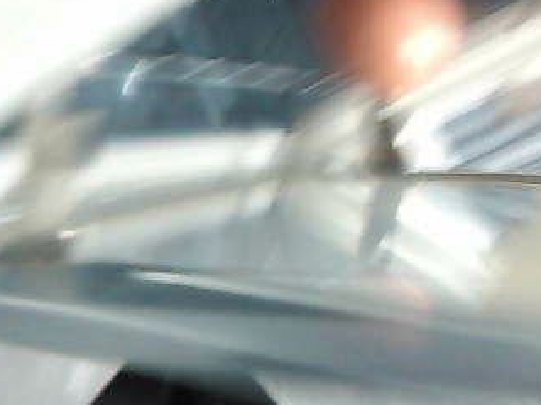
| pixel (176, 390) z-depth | 10.2cm. |
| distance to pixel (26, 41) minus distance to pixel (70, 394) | -15.9cm. |
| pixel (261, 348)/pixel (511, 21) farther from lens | Pixel (511, 21). |
